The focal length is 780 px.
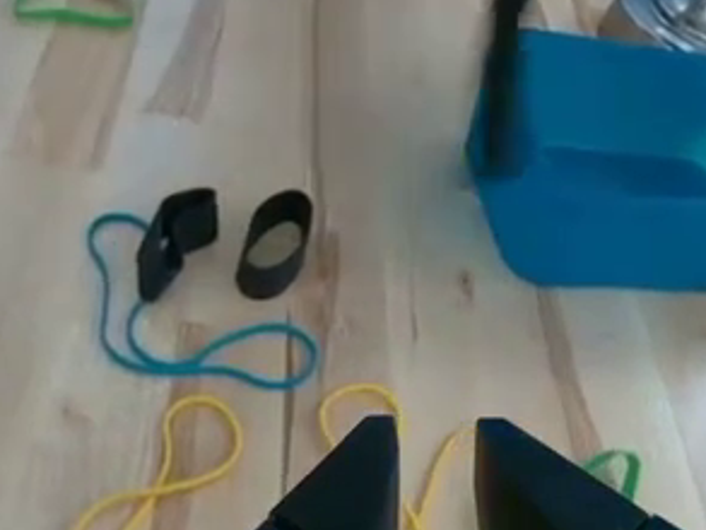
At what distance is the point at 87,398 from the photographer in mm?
286

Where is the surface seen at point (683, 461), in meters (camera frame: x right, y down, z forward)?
(0.142, 0.084, 0.328)

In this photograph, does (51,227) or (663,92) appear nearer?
(51,227)

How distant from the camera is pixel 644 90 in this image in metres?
0.446

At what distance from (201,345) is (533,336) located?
0.150 meters

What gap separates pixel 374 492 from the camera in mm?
79

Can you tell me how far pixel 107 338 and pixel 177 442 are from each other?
53 mm

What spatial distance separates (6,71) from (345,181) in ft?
0.576

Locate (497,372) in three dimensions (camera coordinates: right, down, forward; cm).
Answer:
(6.3, 4.7, 33.9)

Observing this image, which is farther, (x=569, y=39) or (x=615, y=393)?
(x=569, y=39)

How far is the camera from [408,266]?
36.9 centimetres

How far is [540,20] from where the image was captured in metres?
0.567

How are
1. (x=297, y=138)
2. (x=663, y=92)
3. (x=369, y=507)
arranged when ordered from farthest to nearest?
(x=663, y=92)
(x=297, y=138)
(x=369, y=507)

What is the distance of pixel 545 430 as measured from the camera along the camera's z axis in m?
0.323

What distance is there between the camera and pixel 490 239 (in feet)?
1.299

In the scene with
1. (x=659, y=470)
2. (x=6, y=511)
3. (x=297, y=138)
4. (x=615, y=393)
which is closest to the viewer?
(x=6, y=511)

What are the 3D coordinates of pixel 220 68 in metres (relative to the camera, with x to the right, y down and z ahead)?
(-0.072, -0.106, 0.440)

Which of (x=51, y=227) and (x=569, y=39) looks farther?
(x=569, y=39)

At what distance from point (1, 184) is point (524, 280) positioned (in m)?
0.241

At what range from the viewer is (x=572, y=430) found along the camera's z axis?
0.326 meters

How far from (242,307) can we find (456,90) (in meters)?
0.221

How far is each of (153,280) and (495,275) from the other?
0.160 m

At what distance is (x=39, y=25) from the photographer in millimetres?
430
